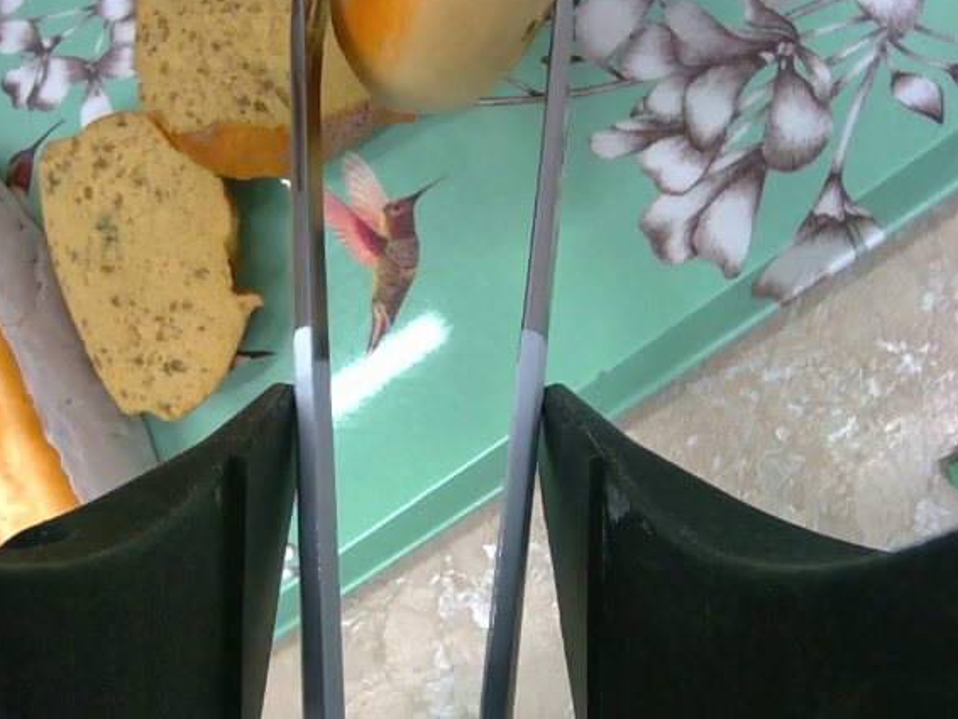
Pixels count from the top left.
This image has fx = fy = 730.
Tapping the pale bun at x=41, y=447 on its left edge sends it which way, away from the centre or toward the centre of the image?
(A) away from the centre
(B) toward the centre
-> (B) toward the centre
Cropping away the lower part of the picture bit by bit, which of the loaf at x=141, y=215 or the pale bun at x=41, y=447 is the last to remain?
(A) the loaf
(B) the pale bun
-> (A) the loaf
